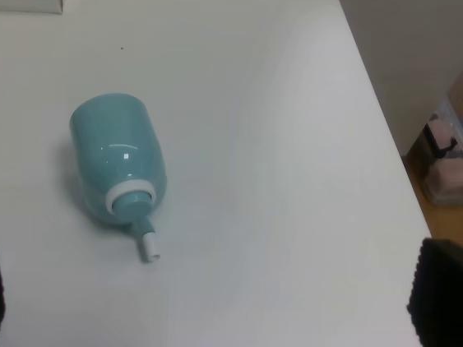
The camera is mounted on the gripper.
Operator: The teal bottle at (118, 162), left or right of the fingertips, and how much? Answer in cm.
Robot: About 5.8 centimeters left, I think.
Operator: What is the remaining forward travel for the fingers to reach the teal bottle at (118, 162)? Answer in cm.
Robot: Around 21.5 centimeters forward.
